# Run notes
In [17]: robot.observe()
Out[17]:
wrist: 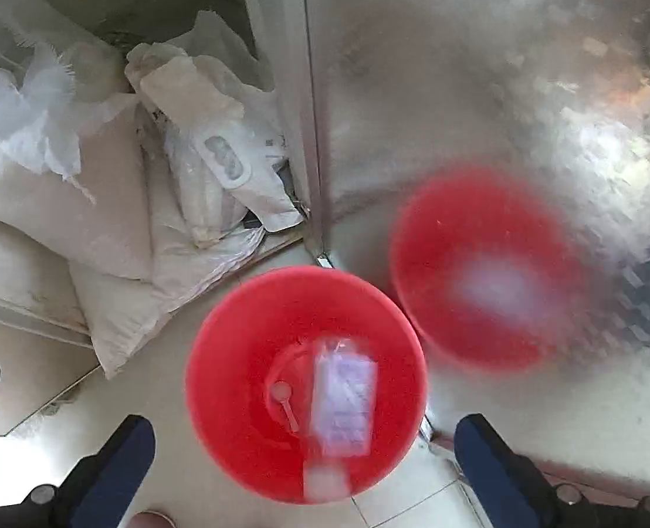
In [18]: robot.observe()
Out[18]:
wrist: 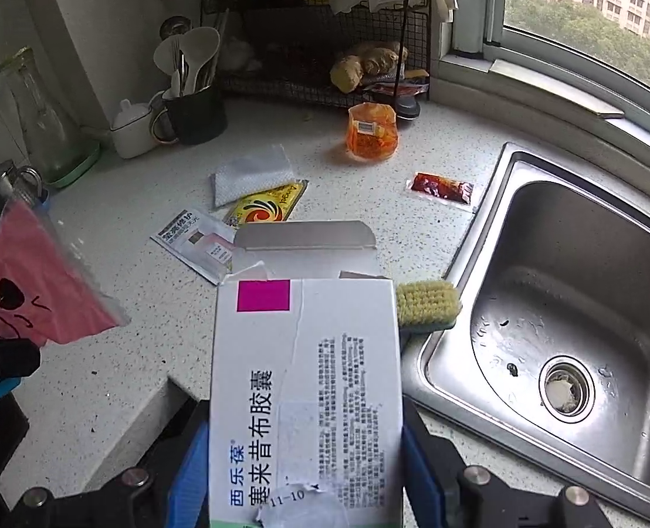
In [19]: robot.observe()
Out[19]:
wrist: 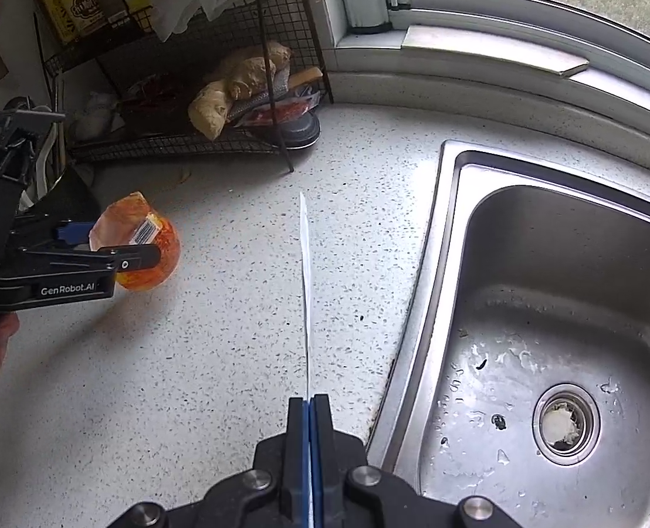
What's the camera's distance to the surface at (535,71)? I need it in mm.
316 mm
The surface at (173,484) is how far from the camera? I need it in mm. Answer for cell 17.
518 mm
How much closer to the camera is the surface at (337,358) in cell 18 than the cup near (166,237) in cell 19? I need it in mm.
179 mm
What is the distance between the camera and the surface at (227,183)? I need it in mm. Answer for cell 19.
409 mm
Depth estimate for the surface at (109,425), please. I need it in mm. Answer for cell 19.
255 mm
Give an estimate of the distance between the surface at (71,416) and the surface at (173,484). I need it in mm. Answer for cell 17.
275 mm
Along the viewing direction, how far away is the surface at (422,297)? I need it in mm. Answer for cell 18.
256 mm
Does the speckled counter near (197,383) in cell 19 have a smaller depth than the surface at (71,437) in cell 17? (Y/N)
Y
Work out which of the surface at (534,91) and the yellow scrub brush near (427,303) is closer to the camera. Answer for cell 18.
the yellow scrub brush near (427,303)
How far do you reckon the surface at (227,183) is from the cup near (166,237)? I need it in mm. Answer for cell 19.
145 mm
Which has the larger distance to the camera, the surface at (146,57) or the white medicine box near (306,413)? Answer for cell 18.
the surface at (146,57)
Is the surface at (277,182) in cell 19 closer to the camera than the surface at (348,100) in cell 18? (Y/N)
Y
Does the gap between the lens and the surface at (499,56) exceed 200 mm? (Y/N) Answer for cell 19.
Y
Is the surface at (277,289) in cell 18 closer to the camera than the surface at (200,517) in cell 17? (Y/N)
Y
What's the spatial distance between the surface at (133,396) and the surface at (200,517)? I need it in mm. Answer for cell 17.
262 mm
